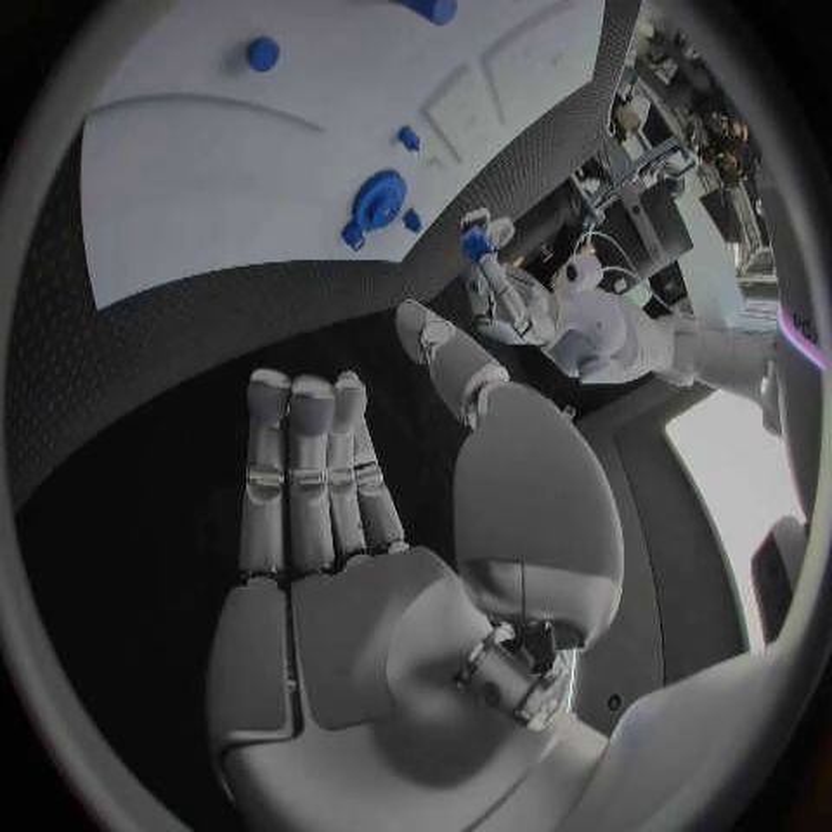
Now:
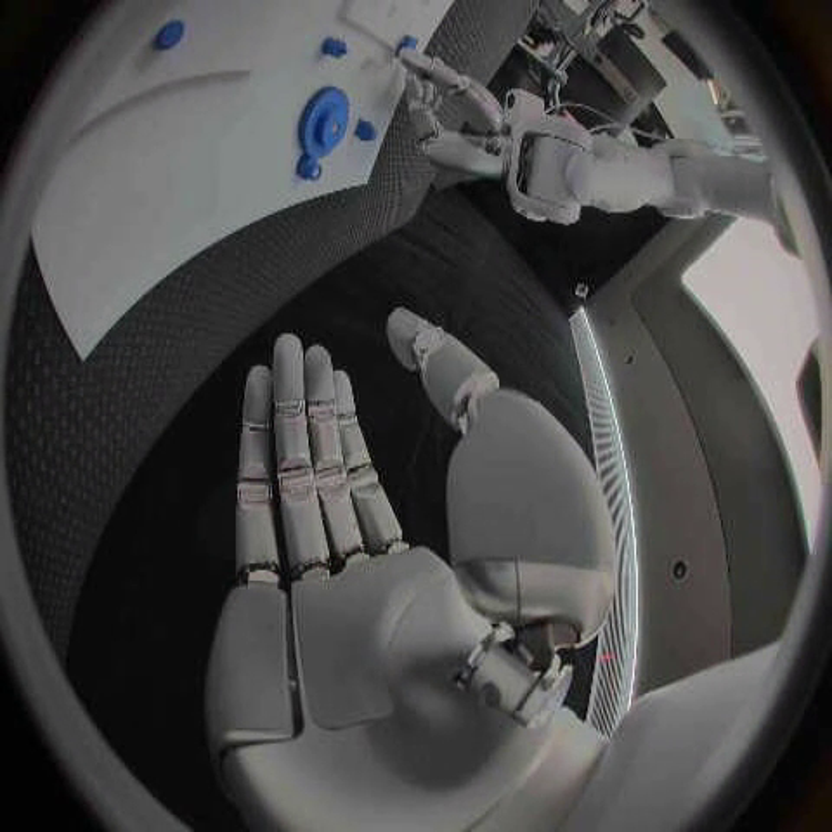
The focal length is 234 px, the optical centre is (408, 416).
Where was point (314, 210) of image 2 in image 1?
[346, 270]
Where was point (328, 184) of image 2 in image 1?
[366, 254]
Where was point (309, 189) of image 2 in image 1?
[348, 252]
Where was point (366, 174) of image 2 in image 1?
[401, 255]
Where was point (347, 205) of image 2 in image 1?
[376, 275]
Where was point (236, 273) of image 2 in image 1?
[261, 297]
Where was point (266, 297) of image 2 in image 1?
[279, 326]
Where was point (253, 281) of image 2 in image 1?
[273, 310]
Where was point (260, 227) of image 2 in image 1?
[295, 268]
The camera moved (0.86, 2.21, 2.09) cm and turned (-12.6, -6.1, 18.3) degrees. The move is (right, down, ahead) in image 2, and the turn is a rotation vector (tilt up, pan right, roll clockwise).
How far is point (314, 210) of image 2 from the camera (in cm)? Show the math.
In image 1: (346, 270)
Lens distortion: too large to triangulate
Estimated depth ≈ 24.0 cm
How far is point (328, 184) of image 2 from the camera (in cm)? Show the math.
In image 1: (366, 254)
Lens distortion: too large to triangulate
Estimated depth ≈ 22.3 cm
